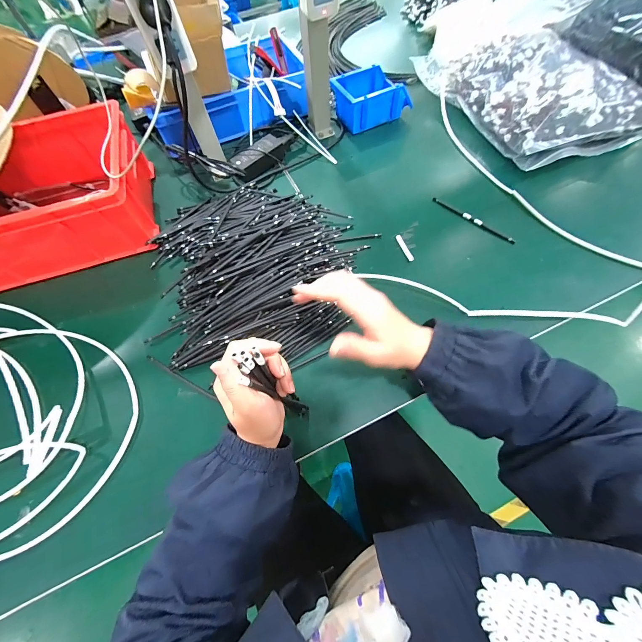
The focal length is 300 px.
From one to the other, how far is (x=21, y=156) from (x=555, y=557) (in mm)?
924

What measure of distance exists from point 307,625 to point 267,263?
397 mm

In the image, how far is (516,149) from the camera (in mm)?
564

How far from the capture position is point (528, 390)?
0.969 ft

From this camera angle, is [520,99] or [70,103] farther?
[70,103]

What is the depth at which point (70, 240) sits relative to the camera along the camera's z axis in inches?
19.03

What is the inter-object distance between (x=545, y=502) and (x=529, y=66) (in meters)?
0.75

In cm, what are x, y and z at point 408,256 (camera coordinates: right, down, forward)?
(14.7, -10.9, 49.7)

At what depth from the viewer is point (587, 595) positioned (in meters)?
0.19

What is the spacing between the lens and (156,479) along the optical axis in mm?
379

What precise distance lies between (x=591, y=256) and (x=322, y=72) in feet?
1.89

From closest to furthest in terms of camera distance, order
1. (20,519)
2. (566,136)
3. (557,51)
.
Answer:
(20,519) → (566,136) → (557,51)

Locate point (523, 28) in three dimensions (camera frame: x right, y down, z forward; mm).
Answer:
(430, -618, 629)

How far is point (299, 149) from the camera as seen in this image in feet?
2.12

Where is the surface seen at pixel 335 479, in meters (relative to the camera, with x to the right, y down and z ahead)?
(0.045, 0.507, 0.949)

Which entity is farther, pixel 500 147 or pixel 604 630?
pixel 500 147

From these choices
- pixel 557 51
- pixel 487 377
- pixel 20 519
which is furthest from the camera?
pixel 557 51

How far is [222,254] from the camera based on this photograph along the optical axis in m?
0.42

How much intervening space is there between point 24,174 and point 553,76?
1016 millimetres

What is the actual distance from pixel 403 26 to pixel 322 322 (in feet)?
3.30

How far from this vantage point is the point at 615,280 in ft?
1.59

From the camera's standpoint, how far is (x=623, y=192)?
63.4 cm

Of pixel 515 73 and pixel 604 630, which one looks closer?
pixel 604 630
